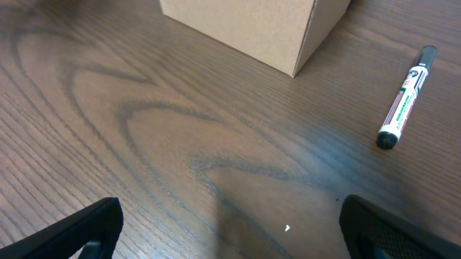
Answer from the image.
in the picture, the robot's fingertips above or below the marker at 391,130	below
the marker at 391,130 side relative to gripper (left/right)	right
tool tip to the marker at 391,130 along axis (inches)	4.0
